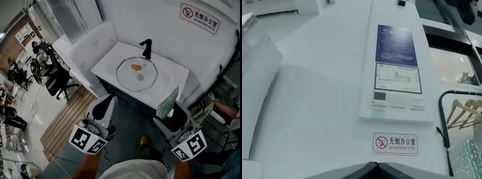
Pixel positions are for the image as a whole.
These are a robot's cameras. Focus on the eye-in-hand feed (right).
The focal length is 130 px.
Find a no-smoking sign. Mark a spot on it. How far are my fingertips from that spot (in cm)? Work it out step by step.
Where the fingertips would meet: pixel (385, 159), depth ≈ 11.0 cm
No-smoking sign: pixel (395, 144), depth ≈ 68.5 cm
Forward = object depth − fingertip depth = 68.5 − 11.0 = 57.5 cm
Right of the fingertips ≈ 9.4 cm
Down from the fingertips ≈ 18.8 cm
Total distance = √(forward² + right² + down²) = √(57.5² + 9.4² + 18.8²) = 61.2 cm
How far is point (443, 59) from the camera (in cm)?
159.7
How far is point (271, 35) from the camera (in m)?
0.968
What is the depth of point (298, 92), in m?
0.750
